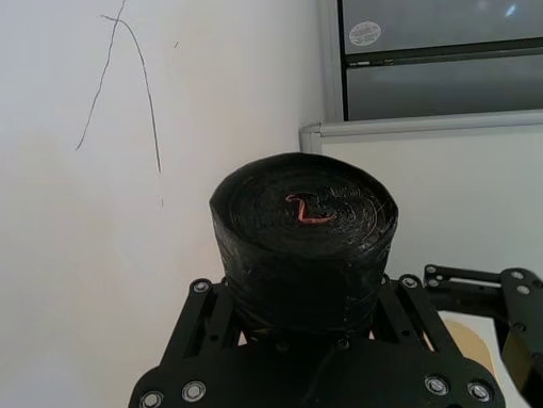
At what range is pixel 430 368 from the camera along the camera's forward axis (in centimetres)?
11.4

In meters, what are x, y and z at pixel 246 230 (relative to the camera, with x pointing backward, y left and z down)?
(-0.117, 0.007, 0.007)

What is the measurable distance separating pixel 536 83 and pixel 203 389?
4.271ft

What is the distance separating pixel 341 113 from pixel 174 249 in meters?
0.857

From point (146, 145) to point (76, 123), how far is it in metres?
0.068

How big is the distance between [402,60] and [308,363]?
1169 mm

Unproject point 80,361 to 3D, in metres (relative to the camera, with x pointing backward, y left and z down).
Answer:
(-0.240, 0.108, 0.089)

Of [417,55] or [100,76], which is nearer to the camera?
[100,76]

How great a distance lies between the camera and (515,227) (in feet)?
2.610

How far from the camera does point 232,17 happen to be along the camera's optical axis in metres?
0.434

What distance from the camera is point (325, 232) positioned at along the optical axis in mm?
118

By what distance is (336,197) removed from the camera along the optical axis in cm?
12.9

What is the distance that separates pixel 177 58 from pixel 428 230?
2.134 ft

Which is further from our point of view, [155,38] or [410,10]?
[410,10]

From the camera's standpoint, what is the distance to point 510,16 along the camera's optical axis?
3.464 feet

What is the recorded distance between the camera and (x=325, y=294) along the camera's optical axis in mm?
117

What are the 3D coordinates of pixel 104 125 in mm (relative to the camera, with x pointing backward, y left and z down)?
(-247, 97, -46)

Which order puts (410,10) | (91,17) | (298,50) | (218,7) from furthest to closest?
(410,10), (298,50), (218,7), (91,17)

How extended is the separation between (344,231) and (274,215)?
0.069ft

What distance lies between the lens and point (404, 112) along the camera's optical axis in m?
1.185

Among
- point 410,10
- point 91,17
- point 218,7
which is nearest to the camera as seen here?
point 91,17

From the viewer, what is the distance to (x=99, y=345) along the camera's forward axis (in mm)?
255

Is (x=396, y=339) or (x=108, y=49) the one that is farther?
(x=108, y=49)
